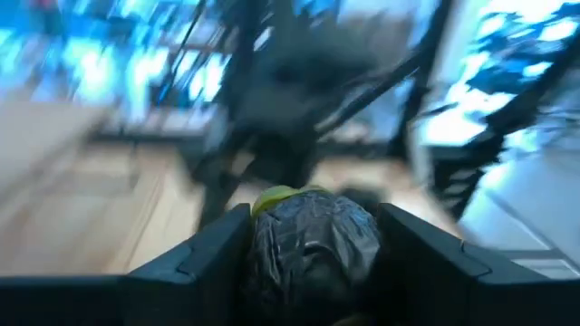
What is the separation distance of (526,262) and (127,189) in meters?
2.213

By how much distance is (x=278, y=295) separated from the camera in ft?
0.243

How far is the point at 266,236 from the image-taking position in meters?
0.087

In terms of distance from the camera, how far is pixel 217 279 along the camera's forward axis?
0.069 metres

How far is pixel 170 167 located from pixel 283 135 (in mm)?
388

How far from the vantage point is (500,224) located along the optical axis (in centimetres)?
205.4

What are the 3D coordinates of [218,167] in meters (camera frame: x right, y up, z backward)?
(-0.063, -0.001, -0.254)

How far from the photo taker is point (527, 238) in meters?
1.949

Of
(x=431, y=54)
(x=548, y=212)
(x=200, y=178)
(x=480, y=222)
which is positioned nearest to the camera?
(x=200, y=178)

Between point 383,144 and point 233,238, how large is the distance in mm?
657

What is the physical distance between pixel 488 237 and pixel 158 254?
215.5cm

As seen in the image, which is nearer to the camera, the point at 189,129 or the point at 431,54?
the point at 431,54

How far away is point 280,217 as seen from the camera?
0.092m

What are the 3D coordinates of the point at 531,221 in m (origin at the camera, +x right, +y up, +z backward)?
(1.744, -0.403, -2.114)

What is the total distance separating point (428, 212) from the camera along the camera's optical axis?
509mm

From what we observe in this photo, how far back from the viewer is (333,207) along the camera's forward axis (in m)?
0.097

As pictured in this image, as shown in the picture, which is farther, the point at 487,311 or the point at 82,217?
the point at 82,217

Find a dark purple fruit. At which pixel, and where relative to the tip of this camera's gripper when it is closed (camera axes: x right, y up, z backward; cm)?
(312, 244), offset (-0.4, -0.3, 2.8)
